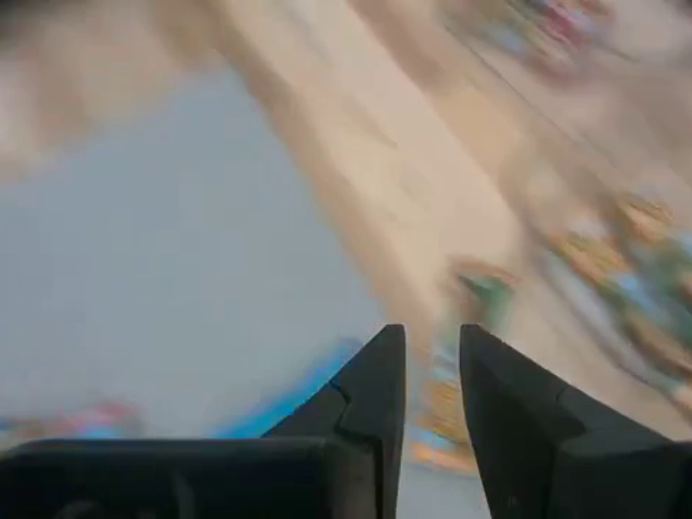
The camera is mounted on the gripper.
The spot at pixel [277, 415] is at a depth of 32 centimetres.
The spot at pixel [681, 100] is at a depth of 34 centimetres.
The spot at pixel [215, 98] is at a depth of 45 centimetres.
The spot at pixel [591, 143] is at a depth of 34 centimetres.
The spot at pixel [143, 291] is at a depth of 39 centimetres.
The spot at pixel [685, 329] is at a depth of 28 centimetres.
